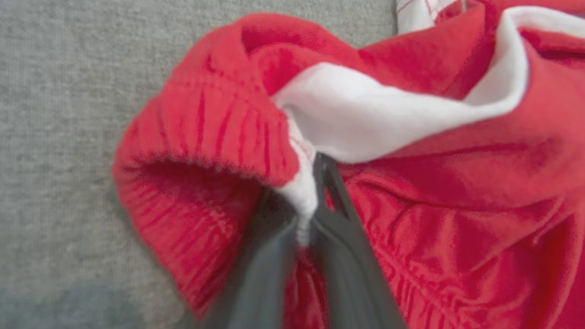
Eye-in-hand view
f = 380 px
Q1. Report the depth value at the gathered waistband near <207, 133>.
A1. Looks like 6.8 cm.

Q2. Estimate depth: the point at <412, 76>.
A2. Depth: 11.4 cm.

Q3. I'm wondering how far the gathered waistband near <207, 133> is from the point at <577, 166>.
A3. Close to 9.3 cm.

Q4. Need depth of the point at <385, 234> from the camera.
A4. 10.4 cm, roughly.

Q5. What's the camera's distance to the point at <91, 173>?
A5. Roughly 7.7 cm.

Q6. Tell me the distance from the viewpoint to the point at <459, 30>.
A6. Looks like 11.3 cm.

